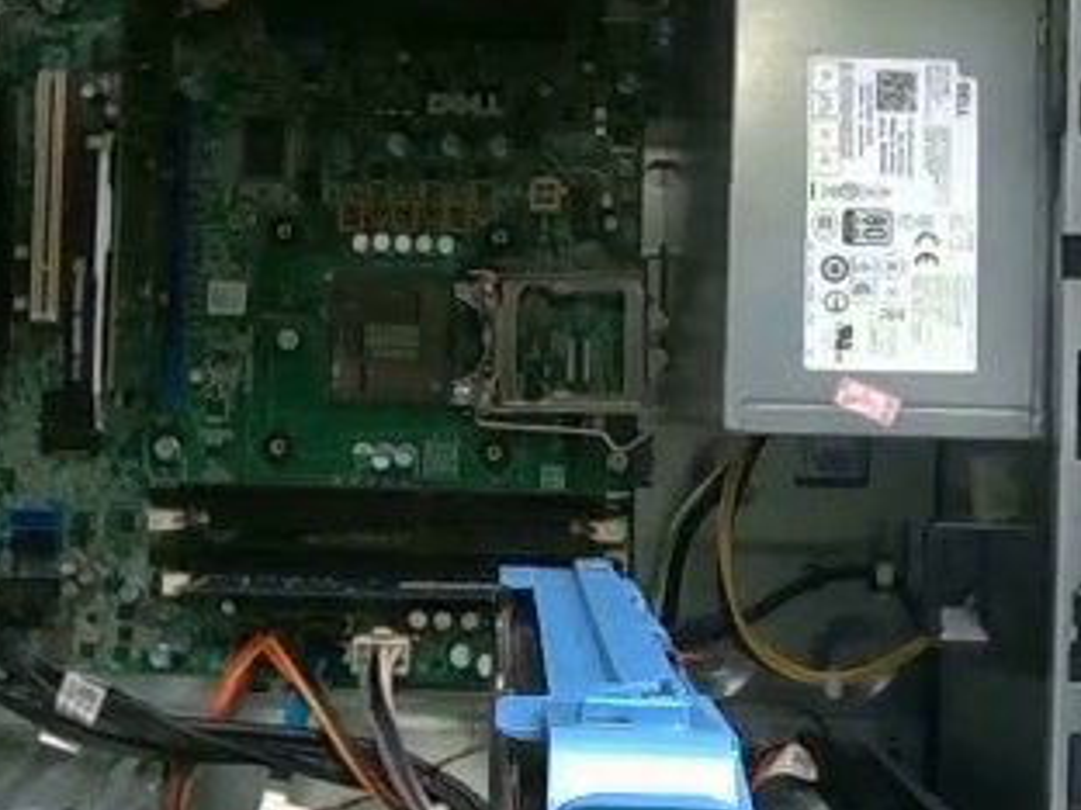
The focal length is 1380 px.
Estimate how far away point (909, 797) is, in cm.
41.2
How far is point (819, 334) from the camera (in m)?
0.338
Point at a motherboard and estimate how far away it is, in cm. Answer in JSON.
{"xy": [303, 323], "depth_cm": 47.7}
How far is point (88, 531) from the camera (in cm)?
47.4
